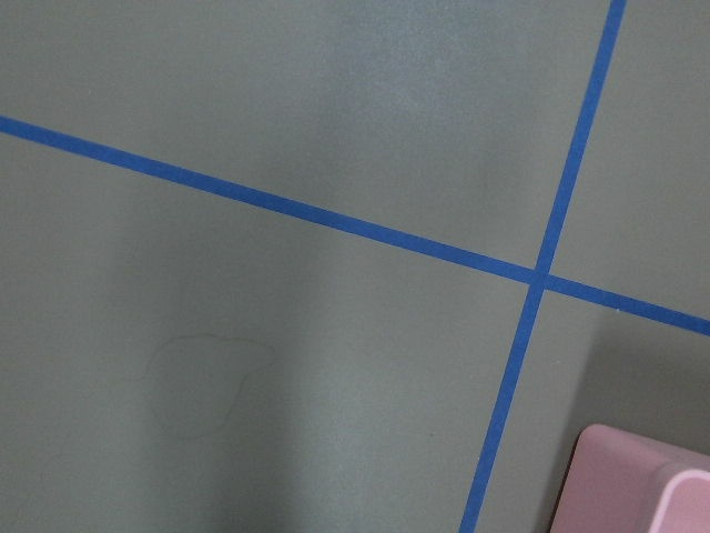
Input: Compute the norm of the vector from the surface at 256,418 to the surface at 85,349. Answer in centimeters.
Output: 11.7 centimeters
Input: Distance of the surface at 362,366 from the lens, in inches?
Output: 13.1 inches
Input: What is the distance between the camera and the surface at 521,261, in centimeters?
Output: 33.4 centimeters
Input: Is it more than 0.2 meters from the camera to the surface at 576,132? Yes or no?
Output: yes
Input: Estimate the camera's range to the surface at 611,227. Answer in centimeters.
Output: 33.5 centimeters
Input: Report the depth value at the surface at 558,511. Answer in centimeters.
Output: 33.1 centimeters
